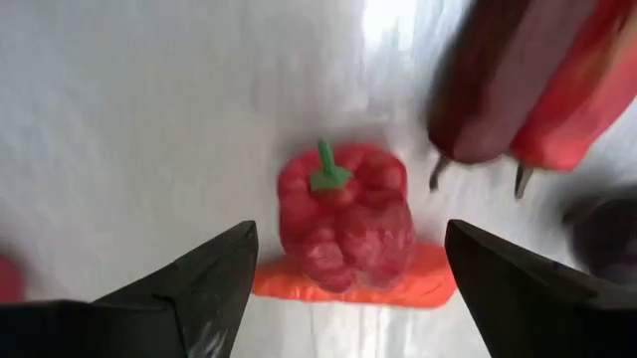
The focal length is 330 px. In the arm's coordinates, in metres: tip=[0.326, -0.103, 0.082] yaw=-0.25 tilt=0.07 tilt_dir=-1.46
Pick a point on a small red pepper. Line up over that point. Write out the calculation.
Small red pepper: at (342, 215)
Spot straight below the gripper: (342, 185)
Error right in the image ≈ -0.001 m
Error up in the image ≈ -0.008 m
Image right, in the arm's axes = (cos(yaw), sin(yaw)) = (cos(-0.25), sin(-0.25)) = (0.969, -0.247)
Image up, in the arm's axes = (-sin(yaw), cos(yaw)) = (0.247, 0.969)
Move = error right · image right + error up · image up = -0.001 · (0.969, -0.247) + (-0.008) · (0.247, 0.969) = (-0.003, -0.008) m
Target = tip + move = (0.326, -0.103) + (-0.003, -0.008) = (0.323, -0.111) m
Distance to move = √((-0.003)² + (-0.008)²) = 0.009 m
Lined up already (within 0.02 m)? 0.009 < 0.02, so yes
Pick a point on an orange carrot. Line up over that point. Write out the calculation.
Orange carrot: at (428, 278)
Spot straight below the gripper: (342, 185)
Error right in the image ≈ 0.053 m
Error up in the image ≈ -0.067 m
Image right, in the arm's axes = (cos(yaw), sin(yaw)) = (cos(-0.25), sin(-0.25)) = (0.969, -0.247)
Image up, in the arm's axes = (-sin(yaw), cos(yaw)) = (0.247, 0.969)
Move = error right · image right + error up · image up = 0.053 · (0.969, -0.247) + (-0.067) · (0.247, 0.969) = (0.035, -0.078) m
Target = tip + move = (0.326, -0.103) + (0.035, -0.078) = (0.361, -0.181) m
Distance to move = √(0.035² + (-0.078)²) = 0.085 m
Lined up already (within 0.02 m)? 0.085 ≥ 0.02, so no
